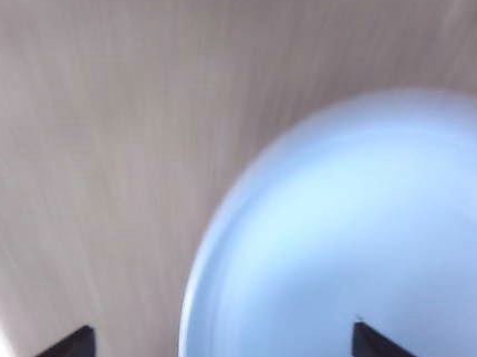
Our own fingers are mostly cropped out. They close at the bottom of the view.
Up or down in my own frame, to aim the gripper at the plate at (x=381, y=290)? Down.
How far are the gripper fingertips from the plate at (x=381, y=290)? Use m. 0.117m.
